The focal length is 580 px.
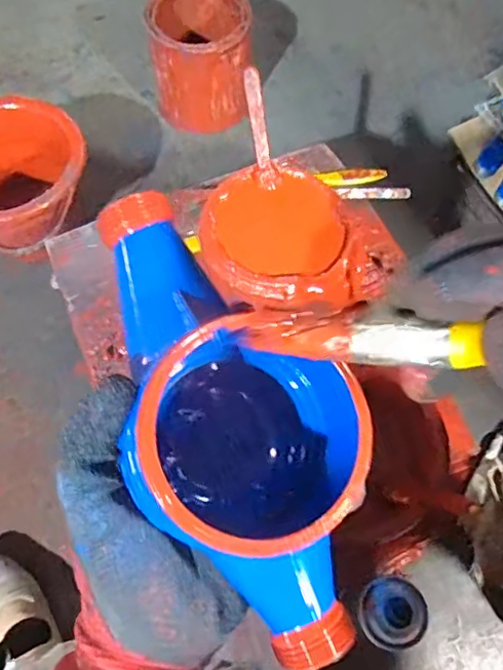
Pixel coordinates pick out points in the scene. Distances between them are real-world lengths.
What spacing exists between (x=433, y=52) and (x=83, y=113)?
2.271 ft

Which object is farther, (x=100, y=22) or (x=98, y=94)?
(x=100, y=22)

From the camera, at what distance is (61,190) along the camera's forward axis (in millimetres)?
783

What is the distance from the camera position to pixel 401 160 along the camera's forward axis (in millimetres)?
1035

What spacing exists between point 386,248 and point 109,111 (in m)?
0.660

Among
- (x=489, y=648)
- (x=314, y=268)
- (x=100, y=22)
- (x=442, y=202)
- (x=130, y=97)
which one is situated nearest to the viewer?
(x=314, y=268)

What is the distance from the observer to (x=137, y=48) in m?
1.157

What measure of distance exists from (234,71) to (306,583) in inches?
33.93

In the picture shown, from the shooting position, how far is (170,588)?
22.4 centimetres

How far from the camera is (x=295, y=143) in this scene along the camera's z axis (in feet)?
3.438

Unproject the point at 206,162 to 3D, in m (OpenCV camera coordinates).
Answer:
(-0.078, -0.300, 1.006)

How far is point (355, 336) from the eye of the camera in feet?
0.594

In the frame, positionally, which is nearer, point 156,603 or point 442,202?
point 156,603

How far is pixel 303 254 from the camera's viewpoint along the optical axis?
21.71 inches

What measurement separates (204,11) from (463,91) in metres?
0.487

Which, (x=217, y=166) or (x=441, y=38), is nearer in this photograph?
(x=217, y=166)

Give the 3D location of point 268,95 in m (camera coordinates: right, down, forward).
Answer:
(0.031, -0.441, 1.068)

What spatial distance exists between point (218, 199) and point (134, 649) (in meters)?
0.432

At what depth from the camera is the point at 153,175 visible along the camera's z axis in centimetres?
101.6

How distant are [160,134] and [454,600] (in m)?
0.866

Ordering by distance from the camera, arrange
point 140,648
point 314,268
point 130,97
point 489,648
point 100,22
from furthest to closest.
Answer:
1. point 100,22
2. point 130,97
3. point 489,648
4. point 314,268
5. point 140,648

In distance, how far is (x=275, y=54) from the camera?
108.5cm

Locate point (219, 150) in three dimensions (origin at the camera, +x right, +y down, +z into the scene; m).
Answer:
(-0.056, -0.320, 1.002)
